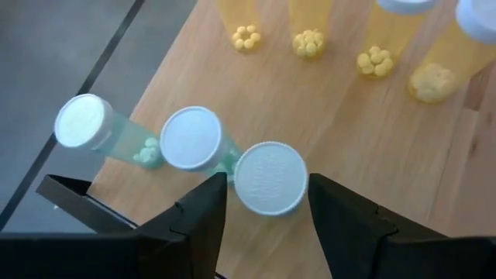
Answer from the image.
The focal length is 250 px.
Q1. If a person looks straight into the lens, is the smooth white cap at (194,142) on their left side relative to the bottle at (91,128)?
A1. yes

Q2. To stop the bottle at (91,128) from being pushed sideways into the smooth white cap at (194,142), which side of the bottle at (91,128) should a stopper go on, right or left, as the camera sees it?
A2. right

